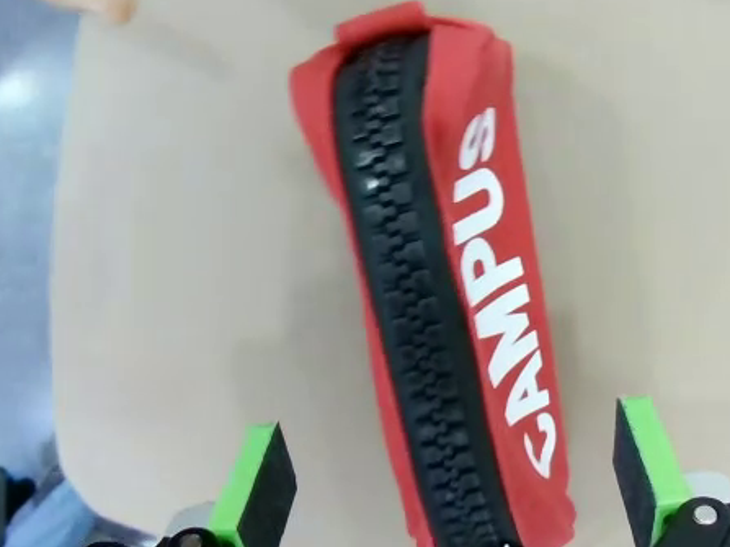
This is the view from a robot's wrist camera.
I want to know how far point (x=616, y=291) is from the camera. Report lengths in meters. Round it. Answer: 0.25 meters
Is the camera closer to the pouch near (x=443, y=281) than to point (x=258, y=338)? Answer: yes
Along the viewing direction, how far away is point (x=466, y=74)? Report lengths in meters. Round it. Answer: 0.16 meters
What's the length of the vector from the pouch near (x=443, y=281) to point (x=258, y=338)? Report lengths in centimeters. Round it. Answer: 15 centimeters
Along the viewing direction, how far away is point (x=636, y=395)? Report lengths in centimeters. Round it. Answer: 26 centimeters
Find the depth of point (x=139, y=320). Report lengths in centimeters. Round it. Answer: 29 centimeters
